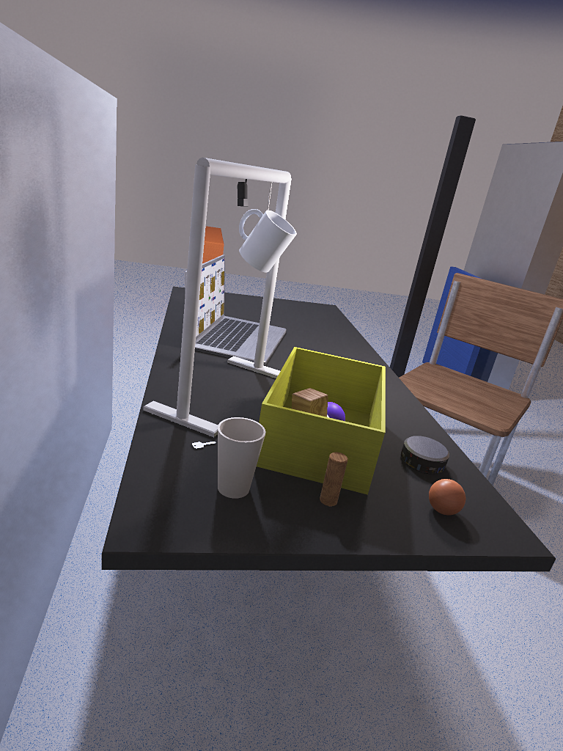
Query: dist the laptop at (x=223, y=328) to the cube at (x=310, y=402), in centimetres? A rough figure will do.
Result: 69
Query: dist the cup at (x=237, y=455) to the can at (x=424, y=455), in centimetres? A rough figure will do.
Result: 37
Query: Check whether the width of the cube at (x=310, y=402) is under 9.3 centimeters.
Result: Yes.
Query: Jaw opening for the can at (x=424, y=455), in centimetres? A rough figure will do.
Result: 8
Query: 3 centimeters of clearance, enough for the cup at (x=237, y=455)?
Result: No.
Query: hey which is further back, the cube at (x=310, y=402) or the laptop
Result: laptop
Query: which of the cup at (x=237, y=455) and the can at (x=424, y=455) does the camera see from farther away
Result: can
